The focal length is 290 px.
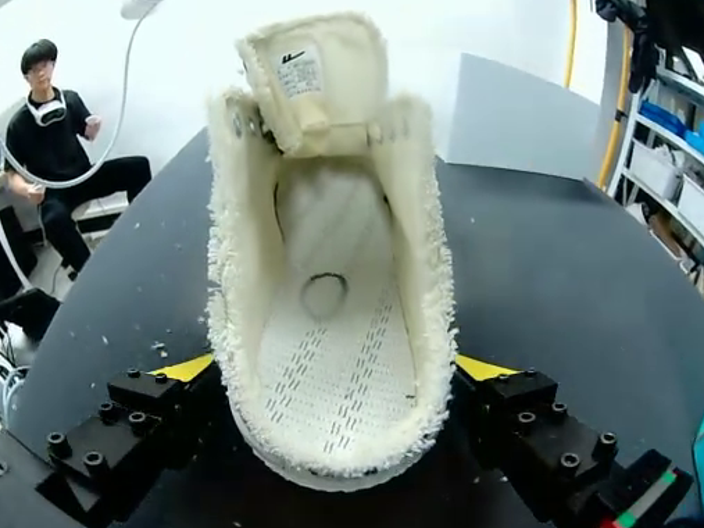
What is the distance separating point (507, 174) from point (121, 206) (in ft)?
6.66

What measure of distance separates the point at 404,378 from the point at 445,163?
0.30m

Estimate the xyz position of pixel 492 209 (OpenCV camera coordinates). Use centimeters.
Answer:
(13.2, -5.1, 25.1)

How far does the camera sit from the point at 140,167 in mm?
1143

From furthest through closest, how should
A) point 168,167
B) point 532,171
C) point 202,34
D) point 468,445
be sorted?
point 202,34 > point 532,171 > point 168,167 > point 468,445

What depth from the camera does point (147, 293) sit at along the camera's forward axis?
14.4 centimetres

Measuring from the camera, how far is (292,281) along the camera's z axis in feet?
0.49

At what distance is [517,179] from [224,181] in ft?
1.15

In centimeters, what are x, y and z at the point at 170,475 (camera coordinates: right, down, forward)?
(-6.7, 8.1, 7.2)

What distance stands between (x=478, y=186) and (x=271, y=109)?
238 mm

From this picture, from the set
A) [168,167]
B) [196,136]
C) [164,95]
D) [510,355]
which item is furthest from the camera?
[164,95]

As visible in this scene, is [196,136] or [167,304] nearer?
[167,304]

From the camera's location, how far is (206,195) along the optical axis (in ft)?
0.80

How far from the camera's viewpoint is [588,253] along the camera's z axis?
20.5 cm

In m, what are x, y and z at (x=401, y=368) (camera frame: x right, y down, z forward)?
(0.020, 0.041, 0.110)

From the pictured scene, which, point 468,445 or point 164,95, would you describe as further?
point 164,95

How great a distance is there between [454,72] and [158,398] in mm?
377

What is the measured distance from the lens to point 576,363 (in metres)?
0.12

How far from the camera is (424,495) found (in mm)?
78

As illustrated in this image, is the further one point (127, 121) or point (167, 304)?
point (127, 121)

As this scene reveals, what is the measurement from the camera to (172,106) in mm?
1158

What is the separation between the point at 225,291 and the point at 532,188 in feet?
1.19

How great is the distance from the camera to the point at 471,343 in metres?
0.14
